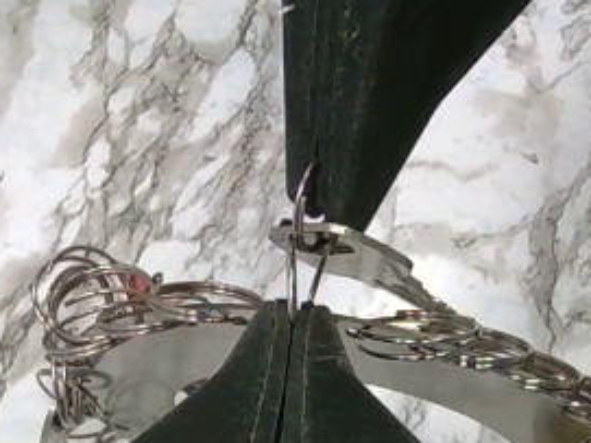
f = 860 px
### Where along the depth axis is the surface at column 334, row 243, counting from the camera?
14.6 centimeters.

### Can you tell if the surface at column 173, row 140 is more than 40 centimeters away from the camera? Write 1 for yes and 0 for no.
1

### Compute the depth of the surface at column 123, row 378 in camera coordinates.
17.6 centimeters.

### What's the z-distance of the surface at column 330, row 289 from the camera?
43.8 centimeters.

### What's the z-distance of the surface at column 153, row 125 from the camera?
50.5 centimeters.

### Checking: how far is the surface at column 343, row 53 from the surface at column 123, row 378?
8.6 centimeters.

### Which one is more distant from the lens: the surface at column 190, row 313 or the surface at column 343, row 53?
The surface at column 190, row 313.

